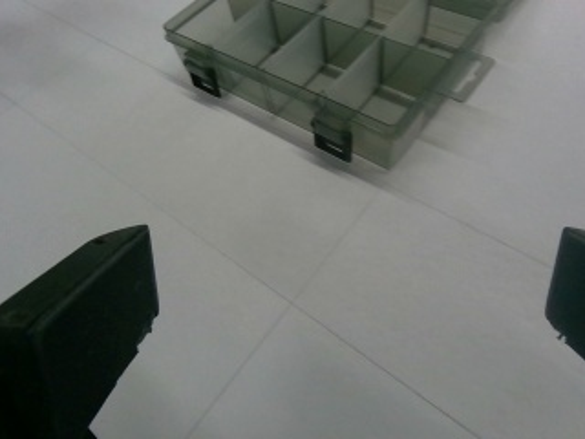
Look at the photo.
- Estimate the distance between the camera and the surface at (516, 182). Tell me briefly.
- Somewhere near 22.7 cm.
- the surface at (450, 42) or the surface at (264, 246) nearer to camera
Answer in a sentence.
- It looks like the surface at (264, 246) is nearer.
- From this vantage point, how far off is the surface at (31, 74)? Answer in a sentence.
- That's 36.3 cm.
- whether the surface at (525, 299) is farther from the viewer than the surface at (375, 24)
- No.
- How much distance separates the camera from the surface at (329, 410)? Tell me briefly.
- Approximately 18.5 cm.
- From the surface at (329, 410), how far is the surface at (516, 182)? Tell me briefly.
- Close to 16.5 cm.
